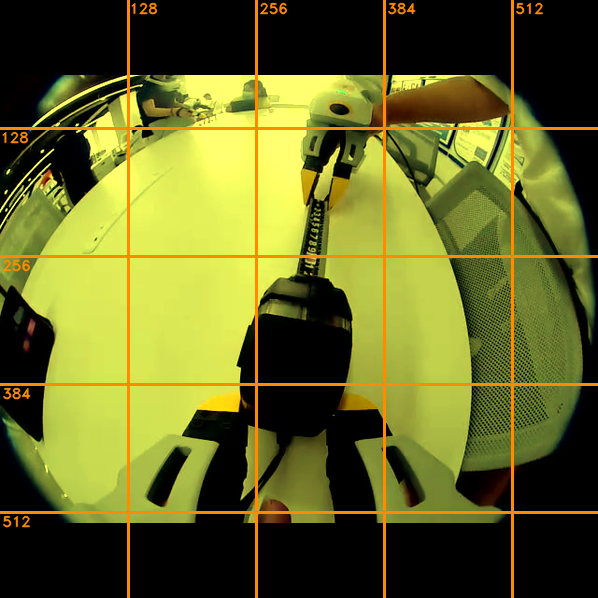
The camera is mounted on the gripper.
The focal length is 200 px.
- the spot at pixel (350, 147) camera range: 8 inches
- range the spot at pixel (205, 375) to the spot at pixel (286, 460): 4 inches
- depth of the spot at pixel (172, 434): 5 inches
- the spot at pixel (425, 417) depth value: 5 inches
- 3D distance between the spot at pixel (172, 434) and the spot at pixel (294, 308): 6 inches
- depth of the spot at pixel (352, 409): 3 inches
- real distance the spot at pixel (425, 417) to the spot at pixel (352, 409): 5 inches
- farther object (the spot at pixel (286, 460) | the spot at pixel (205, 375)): the spot at pixel (205, 375)
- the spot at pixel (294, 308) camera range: 3 inches
